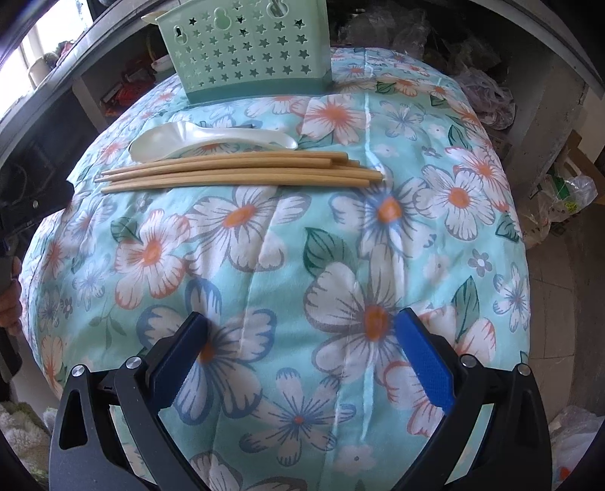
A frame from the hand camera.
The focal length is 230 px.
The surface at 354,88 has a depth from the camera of 7.4 in.
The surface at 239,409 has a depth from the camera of 3.2 in.
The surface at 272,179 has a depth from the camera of 5.3 in.
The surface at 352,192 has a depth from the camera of 5.2 in.
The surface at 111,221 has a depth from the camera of 5.7 in.
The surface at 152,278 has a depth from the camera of 4.4 in.
